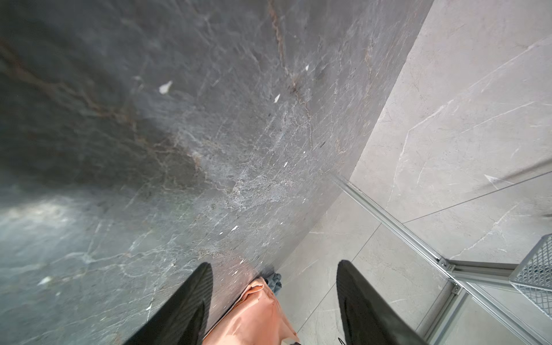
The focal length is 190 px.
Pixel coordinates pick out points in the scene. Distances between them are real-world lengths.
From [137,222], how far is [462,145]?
448 mm

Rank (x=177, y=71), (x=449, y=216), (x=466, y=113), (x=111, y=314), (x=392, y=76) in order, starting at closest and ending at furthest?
1. (x=177, y=71)
2. (x=111, y=314)
3. (x=392, y=76)
4. (x=466, y=113)
5. (x=449, y=216)

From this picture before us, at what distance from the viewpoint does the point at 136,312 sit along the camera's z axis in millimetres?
131

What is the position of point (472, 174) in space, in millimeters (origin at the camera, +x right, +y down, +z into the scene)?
(357, 18, 349)

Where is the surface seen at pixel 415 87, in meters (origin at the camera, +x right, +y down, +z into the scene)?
(0.226, -0.116, 0.313)

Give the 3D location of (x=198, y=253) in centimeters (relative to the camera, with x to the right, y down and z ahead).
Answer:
(-5.9, 6.4, 14.7)

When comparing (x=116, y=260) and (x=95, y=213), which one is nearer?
(x=95, y=213)

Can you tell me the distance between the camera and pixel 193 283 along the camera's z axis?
7.9 cm

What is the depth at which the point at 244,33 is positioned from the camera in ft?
0.225

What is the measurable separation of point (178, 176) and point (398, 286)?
0.851 m

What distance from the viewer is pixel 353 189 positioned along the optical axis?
789 mm

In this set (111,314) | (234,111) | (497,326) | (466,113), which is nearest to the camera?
(234,111)

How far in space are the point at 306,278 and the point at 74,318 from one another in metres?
0.761

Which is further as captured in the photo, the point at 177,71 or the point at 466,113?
the point at 466,113

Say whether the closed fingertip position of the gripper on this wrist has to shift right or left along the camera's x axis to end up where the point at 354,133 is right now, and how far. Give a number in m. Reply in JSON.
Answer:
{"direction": "right", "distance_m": 0.119}

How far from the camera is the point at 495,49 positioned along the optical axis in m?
0.216

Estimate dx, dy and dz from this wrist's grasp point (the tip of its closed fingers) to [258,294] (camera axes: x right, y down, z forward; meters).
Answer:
(-0.039, 0.222, 0.338)

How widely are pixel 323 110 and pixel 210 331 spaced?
17.85 inches

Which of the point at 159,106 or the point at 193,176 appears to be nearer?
the point at 159,106

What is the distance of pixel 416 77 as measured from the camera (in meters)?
0.300

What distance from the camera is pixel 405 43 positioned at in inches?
8.38

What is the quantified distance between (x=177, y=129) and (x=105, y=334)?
0.138 meters

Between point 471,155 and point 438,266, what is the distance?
51.7cm

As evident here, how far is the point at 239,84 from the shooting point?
8.1 cm

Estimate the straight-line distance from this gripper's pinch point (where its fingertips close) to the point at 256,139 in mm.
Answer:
68

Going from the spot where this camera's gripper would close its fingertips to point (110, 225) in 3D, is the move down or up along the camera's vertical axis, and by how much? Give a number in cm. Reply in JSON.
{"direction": "up", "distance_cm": 2.8}

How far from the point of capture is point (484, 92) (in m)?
0.251
